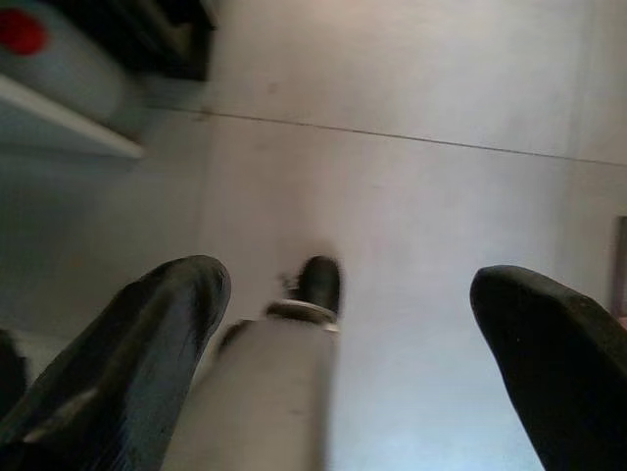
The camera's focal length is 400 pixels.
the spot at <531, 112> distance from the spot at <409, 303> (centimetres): 36
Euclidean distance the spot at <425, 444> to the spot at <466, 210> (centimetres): 38
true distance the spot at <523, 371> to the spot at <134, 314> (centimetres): 8
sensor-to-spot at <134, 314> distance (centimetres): 7
